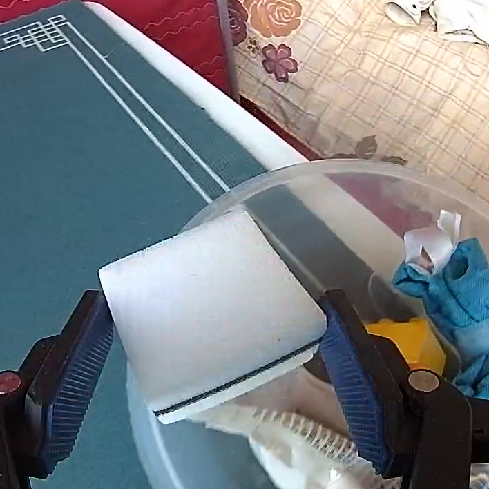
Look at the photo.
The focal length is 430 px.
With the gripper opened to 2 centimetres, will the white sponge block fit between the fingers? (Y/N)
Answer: N
